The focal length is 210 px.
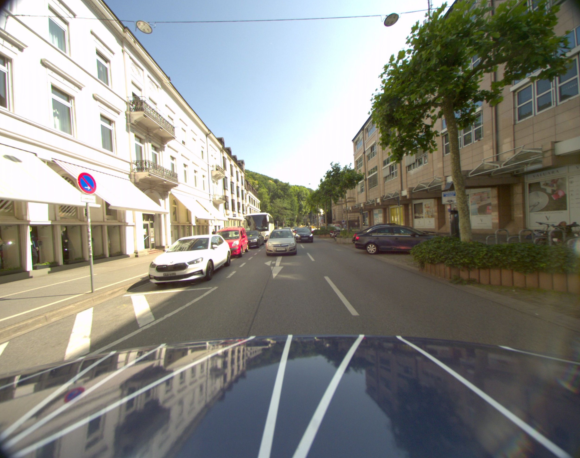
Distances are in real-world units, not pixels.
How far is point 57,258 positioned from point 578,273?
659 inches

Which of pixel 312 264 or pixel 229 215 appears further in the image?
pixel 229 215

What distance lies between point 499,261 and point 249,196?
176 feet

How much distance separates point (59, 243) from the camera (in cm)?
950

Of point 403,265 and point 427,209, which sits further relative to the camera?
point 427,209

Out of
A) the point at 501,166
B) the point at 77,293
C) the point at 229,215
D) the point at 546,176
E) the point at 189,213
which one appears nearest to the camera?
the point at 77,293

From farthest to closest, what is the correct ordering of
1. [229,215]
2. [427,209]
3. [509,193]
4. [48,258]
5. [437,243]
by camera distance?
1. [229,215]
2. [427,209]
3. [509,193]
4. [48,258]
5. [437,243]

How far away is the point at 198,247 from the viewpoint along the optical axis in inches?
361

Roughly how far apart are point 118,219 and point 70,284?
21.3 feet

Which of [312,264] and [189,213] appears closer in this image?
[312,264]

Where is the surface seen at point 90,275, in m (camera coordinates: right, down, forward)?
(-8.54, 2.01, 9.10)

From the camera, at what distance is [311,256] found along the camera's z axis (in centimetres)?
1169

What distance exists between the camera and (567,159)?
7878 millimetres

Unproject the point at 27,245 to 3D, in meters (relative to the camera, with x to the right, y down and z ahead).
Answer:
(-10.27, 0.63, 8.32)

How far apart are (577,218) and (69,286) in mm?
21264

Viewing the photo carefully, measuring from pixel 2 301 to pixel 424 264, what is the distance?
1203 cm

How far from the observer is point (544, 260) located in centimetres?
443

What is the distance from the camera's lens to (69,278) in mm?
8716

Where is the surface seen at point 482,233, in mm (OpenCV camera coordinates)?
(13266, 339, 14491)

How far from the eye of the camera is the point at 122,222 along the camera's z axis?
13090mm

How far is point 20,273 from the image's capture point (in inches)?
314

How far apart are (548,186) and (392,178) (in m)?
15.9

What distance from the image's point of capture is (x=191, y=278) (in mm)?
6123
